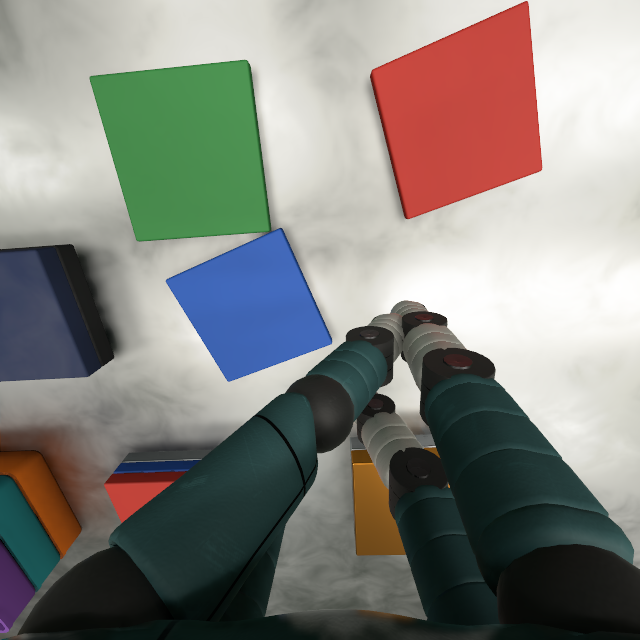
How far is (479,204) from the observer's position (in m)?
0.232

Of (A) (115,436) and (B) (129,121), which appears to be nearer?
(B) (129,121)

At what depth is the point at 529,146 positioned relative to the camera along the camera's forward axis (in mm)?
209

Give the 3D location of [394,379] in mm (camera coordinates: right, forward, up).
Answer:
(73, 292, -59)

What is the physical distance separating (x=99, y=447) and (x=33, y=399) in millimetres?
83

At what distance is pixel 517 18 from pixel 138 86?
0.248 meters

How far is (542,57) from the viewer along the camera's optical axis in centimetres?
19.8

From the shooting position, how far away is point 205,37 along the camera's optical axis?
0.199 meters

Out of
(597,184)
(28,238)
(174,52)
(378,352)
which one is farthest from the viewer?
(28,238)

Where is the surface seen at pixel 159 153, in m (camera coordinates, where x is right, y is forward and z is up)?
(-0.117, 0.216, 0.121)

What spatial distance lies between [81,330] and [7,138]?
15.2 centimetres

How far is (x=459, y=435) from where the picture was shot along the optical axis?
0.058 m

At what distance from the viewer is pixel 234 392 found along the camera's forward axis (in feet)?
0.994

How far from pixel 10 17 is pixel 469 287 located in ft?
1.255

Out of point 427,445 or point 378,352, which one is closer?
point 378,352

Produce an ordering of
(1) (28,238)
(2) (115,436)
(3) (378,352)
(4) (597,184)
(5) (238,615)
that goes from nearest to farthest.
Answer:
(5) (238,615) < (3) (378,352) < (4) (597,184) < (1) (28,238) < (2) (115,436)

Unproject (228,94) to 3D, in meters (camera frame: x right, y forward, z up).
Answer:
(-0.062, 0.202, 0.154)

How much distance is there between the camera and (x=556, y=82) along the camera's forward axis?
203mm

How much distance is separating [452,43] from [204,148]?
0.178 meters

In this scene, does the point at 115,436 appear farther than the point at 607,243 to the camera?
Yes

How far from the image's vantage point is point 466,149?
0.690 ft

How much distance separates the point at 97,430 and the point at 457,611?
38.6cm

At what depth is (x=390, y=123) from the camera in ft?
0.675
